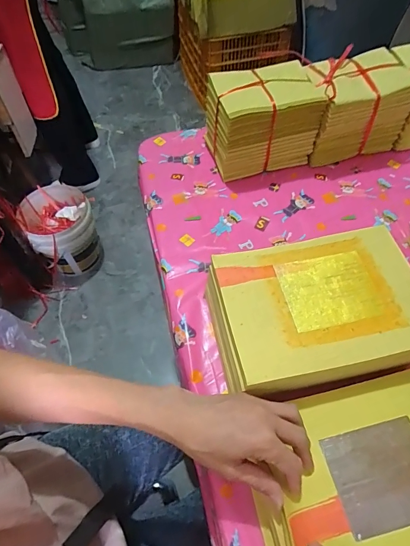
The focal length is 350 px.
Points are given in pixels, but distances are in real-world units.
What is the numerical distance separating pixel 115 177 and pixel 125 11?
2.984 ft

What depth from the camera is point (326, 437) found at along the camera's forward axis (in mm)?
374

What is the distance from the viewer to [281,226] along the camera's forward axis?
572 millimetres

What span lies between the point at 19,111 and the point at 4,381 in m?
1.210

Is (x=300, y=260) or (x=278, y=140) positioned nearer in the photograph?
(x=300, y=260)

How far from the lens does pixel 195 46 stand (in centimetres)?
162.7

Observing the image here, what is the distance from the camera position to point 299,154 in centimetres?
61.0

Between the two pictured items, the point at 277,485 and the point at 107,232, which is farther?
the point at 107,232

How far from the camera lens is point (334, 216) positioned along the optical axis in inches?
22.79

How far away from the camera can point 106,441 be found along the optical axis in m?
0.552

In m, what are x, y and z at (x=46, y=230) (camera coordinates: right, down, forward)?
(-0.584, -0.156, 1.298)

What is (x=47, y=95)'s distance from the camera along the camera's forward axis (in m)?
1.370

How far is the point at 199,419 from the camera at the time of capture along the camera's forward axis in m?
0.322

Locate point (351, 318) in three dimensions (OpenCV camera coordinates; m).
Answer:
(0.163, 0.051, 0.393)

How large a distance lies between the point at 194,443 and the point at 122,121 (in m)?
1.855

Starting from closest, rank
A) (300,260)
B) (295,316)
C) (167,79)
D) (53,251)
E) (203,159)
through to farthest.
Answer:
(295,316), (300,260), (203,159), (53,251), (167,79)

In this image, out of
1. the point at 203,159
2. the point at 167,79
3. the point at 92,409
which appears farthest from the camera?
the point at 167,79

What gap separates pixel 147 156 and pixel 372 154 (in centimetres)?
41.6

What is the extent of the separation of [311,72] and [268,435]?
0.548 metres

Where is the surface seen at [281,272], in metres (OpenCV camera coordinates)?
(0.092, 0.000, 0.425)

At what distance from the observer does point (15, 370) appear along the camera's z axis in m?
0.325

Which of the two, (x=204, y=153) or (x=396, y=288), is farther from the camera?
(x=204, y=153)

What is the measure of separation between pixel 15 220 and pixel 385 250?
1.105m
